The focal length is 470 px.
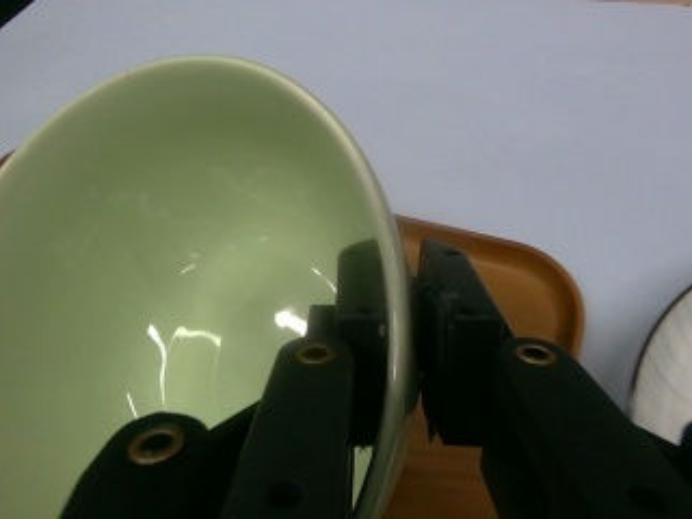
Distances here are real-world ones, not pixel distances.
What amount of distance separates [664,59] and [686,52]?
0.045ft

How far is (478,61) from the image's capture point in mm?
313

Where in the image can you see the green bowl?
(143, 269)

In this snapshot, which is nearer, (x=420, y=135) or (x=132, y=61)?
(x=420, y=135)

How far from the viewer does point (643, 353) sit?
0.165m

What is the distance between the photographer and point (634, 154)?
0.247 m

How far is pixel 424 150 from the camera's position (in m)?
0.278

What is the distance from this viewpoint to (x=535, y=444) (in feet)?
0.181

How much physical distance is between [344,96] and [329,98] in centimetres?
1.1

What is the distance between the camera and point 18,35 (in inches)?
18.31

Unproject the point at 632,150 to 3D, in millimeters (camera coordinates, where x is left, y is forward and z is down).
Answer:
(-154, 250, -59)

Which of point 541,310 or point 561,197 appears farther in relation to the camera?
point 561,197

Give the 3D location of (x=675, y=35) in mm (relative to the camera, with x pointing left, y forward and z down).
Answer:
(-209, 292, -142)

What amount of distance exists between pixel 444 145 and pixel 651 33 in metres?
0.162

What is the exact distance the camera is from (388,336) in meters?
0.075

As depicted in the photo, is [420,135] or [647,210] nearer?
[647,210]

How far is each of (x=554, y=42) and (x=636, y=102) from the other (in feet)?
0.246

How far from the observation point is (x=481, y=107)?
28.9 centimetres
